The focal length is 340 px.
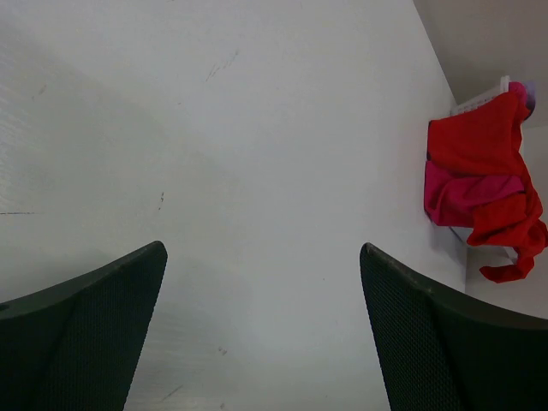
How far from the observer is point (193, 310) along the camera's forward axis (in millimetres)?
227

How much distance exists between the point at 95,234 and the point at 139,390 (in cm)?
9.6

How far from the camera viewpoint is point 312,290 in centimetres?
32.9

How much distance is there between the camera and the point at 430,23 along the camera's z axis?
0.655m

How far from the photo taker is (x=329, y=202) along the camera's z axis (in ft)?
1.170

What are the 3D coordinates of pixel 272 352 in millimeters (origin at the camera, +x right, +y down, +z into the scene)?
(-1, 122, 284)

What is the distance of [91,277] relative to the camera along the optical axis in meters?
0.099

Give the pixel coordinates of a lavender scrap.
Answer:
(530, 90)

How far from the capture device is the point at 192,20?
0.233 meters

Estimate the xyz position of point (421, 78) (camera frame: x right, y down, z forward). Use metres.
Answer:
(0.266, -0.235, 0.601)

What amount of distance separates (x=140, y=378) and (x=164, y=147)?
14.2cm

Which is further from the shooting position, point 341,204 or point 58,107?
point 341,204

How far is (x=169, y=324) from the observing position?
0.701 ft

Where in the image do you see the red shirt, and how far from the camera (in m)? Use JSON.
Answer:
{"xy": [481, 141], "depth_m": 0.608}

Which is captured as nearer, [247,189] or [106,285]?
[106,285]

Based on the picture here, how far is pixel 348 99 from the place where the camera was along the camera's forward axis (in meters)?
0.396

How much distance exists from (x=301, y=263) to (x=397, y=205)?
240mm

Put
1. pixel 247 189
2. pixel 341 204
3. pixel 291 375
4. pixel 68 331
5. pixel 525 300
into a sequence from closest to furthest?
pixel 68 331, pixel 247 189, pixel 291 375, pixel 341 204, pixel 525 300

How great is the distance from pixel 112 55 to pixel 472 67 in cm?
78.5
